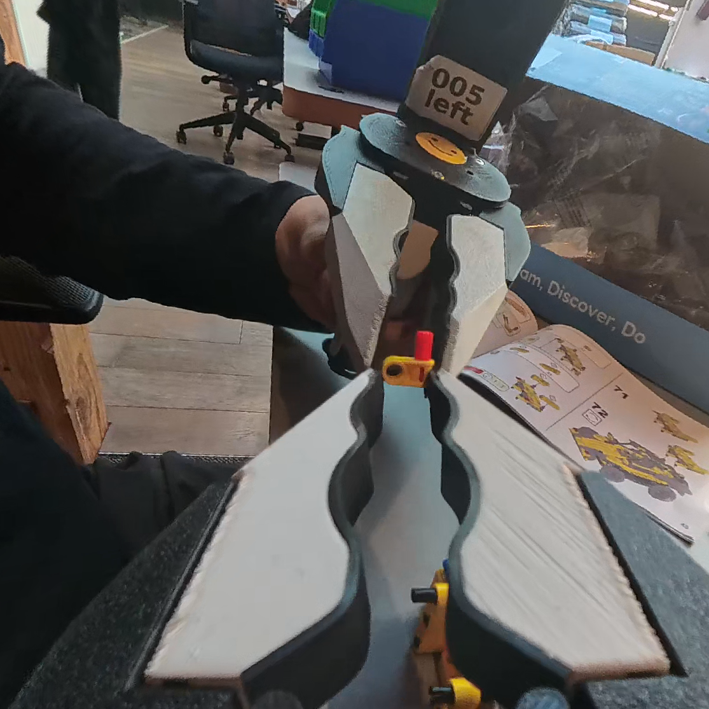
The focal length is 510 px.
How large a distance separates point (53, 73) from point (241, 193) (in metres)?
1.38

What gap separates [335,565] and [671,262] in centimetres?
42.3

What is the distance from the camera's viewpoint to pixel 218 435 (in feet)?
4.09

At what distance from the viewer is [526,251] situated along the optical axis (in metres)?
0.22

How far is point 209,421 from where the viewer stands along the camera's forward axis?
50.66 inches

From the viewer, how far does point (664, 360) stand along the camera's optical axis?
14.52 inches

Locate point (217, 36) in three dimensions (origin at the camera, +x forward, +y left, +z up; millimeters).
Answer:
(3325, 744, 1764)

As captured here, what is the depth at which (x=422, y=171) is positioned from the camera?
226 millimetres

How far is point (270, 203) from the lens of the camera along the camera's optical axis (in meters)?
0.31

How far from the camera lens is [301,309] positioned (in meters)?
0.31

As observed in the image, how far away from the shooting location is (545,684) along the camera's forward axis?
0.06 metres

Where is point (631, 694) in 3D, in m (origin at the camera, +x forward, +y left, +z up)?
(0.053, -0.033, -0.041)

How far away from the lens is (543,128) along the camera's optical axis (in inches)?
17.63

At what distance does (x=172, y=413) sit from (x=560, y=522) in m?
1.30

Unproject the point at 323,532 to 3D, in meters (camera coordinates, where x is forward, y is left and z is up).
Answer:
(0.081, 0.005, -0.029)
